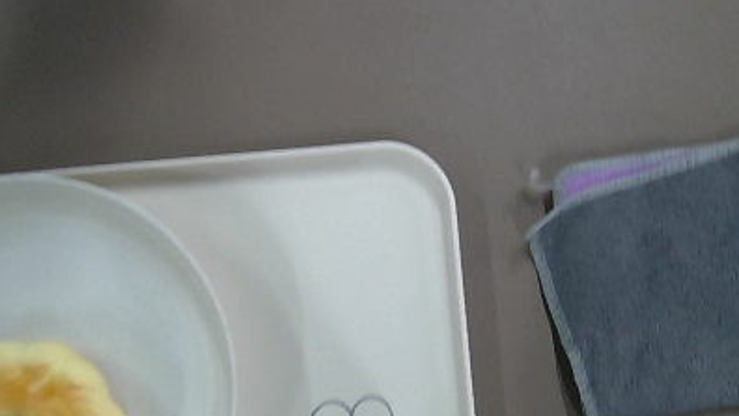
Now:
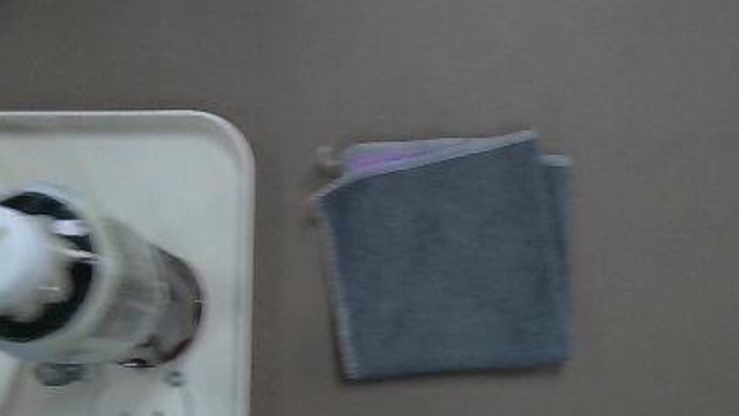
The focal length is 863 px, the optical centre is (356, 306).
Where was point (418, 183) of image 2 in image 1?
[646, 202]
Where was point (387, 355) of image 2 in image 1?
[625, 397]
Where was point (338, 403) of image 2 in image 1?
out of view
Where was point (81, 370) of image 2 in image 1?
out of view
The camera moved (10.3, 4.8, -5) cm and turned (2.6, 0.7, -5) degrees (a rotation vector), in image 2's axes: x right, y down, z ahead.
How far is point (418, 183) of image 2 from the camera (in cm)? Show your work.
Same point in image 1: (646, 202)
Lens distortion: small
Corrected for the turn = (646, 202) rotated by (-2.6, -0.7, 5) degrees = (639, 267)
Disparity in x = 639 - 418 = 221 px
Pixels from centre = 639 - 356 = 283 px
Depth = (focal length · move right - pixels from centre · move ahead) / disparity = (863 · 10.3 - 283 · (-5)) / 221 = (8888.9 - (-1415)) / 221 = 10303.9 / 221 = 46.6 cm
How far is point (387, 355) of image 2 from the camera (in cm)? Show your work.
Same point in image 1: (625, 397)
Lens distortion: small
Corrected for the turn = (625, 397) rotated by (-2.6, -0.7, 5) degrees = (605, 459)
Disparity in x = 605 - 387 = 218 px
Pixels from centre = 605 - 356 = 249 px
Depth = (focal length · move right - pixels from centre · move ahead) / disparity = (863 · 10.3 - 249 · (-5)) / 218 = (8888.9 - (-1245)) / 218 = 10133.9 / 218 = 46.5 cm
